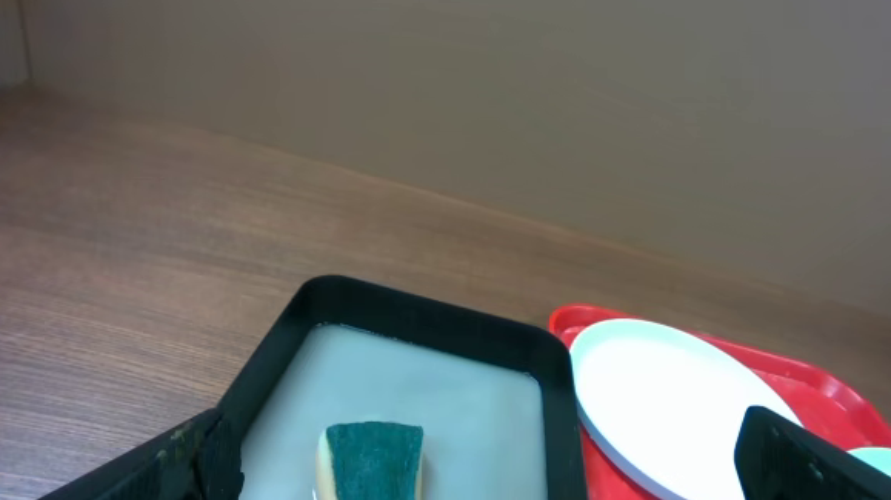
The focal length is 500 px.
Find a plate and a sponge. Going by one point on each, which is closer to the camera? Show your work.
Plate: at (667, 393), depth ~ 39.4 cm
Sponge: at (370, 451), depth ~ 24.4 cm
Depths: 24.4 < 39.4
Closer: sponge
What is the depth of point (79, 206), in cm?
40.3
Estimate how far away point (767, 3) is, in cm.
50.0
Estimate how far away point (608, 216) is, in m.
0.621
